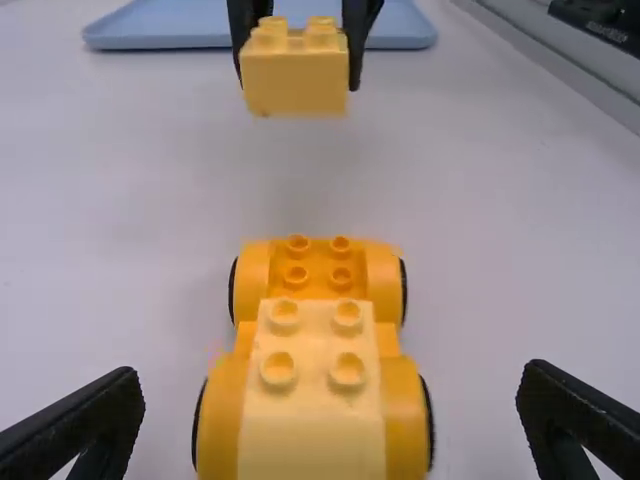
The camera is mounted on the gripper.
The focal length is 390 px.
<question>Still short of the wheeled chassis @ (387, 285) after the jaws advance 0.7 inches straight ahead? Write 1 for yes and 0 for no.</question>
<answer>1</answer>
<question>Relative to the hand, does the wheeled chassis @ (387, 285) fall on the left or right?</question>
<answer>right</answer>
